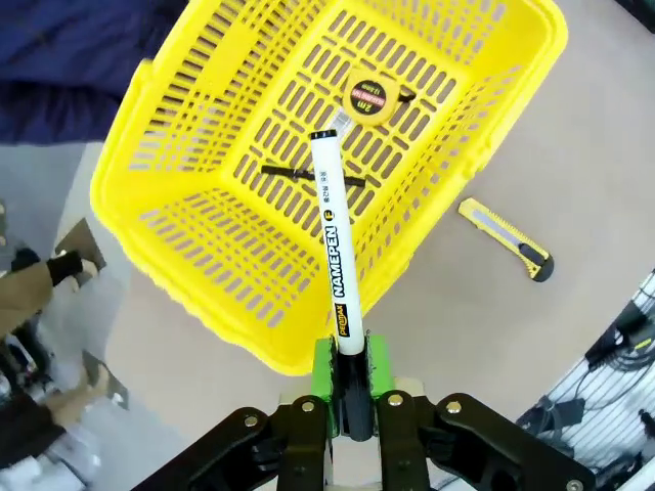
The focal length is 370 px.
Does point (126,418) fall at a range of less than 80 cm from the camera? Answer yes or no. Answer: No.
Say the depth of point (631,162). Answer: 34.4 cm.
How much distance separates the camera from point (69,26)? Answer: 29.3 cm.
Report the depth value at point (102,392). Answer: 182.1 cm.
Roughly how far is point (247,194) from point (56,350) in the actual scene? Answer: 235.1 cm.
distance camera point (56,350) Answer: 193.3 cm.
